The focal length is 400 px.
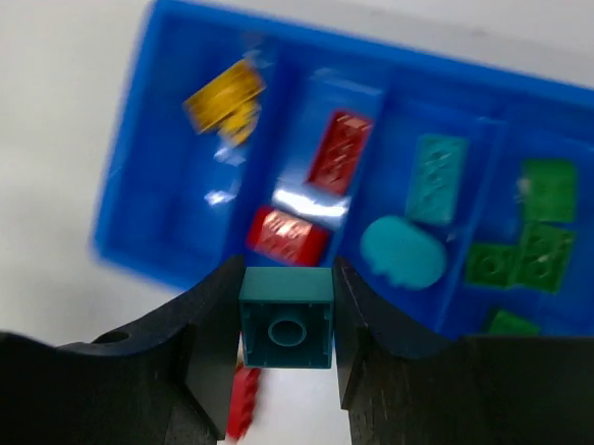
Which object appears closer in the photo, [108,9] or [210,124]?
[210,124]

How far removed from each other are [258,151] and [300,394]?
215mm

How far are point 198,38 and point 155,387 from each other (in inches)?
12.29

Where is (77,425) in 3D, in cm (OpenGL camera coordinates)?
(-2.5, -2.3, -4.7)

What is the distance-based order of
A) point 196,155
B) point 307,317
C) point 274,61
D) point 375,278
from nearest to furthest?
point 307,317
point 274,61
point 375,278
point 196,155

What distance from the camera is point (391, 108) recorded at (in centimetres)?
32.1

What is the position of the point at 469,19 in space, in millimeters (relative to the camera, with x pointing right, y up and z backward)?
(138, 162, -311)

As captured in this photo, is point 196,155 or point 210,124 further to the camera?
point 196,155

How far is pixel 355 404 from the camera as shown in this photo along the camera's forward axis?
79mm

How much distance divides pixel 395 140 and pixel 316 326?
0.735 feet

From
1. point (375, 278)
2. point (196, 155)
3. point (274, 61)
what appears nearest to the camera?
point (274, 61)

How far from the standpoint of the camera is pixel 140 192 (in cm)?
31.8

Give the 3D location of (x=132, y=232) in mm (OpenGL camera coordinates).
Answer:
(-132, -8, -323)

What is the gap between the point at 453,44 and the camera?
0.315m

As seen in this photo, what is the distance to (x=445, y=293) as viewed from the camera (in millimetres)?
273

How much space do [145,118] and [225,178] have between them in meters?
0.086

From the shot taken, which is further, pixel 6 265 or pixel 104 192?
pixel 6 265

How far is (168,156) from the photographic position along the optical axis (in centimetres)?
33.8

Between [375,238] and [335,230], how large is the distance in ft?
0.140

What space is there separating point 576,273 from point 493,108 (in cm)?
12.8

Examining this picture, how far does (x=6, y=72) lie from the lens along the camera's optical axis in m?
0.405

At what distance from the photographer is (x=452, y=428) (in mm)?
37

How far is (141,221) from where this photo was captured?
33.0 cm
